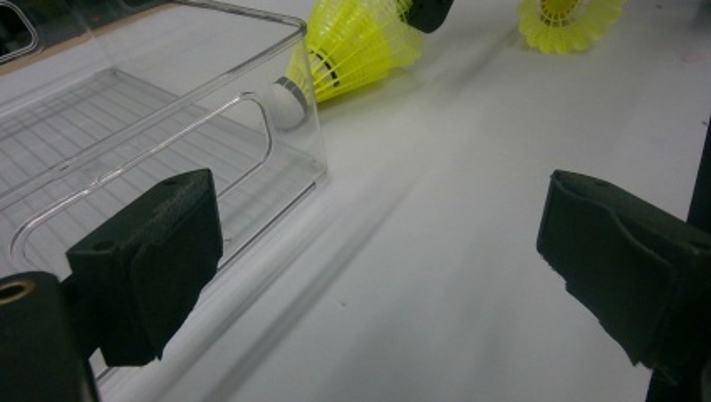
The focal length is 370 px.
1. Point (321, 315): more than 10 cm from the lens or not?
yes
2. Point (319, 357): more than 20 cm from the lens or not?
no
3. Point (181, 350): more than 17 cm from the lens or not?
no
4. Point (74, 290): more than 4.3 cm from the lens or not?
yes
5. Point (332, 354): more than 30 cm from the lens or not?
no
6. Point (317, 57): more than 9 cm from the lens or not?
yes
